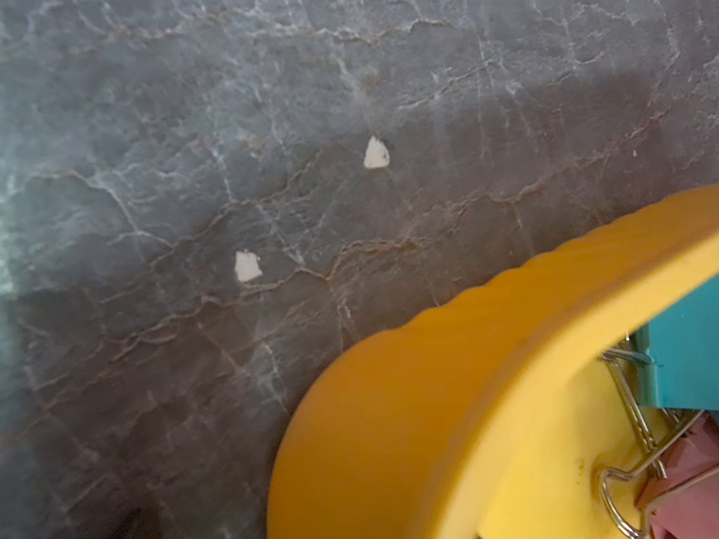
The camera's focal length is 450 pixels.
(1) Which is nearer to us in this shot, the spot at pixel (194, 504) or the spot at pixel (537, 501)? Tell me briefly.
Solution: The spot at pixel (194, 504).
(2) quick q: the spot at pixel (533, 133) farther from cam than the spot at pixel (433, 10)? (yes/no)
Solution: yes
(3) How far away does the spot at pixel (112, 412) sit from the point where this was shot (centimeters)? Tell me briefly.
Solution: I'd estimate 8.8 cm.
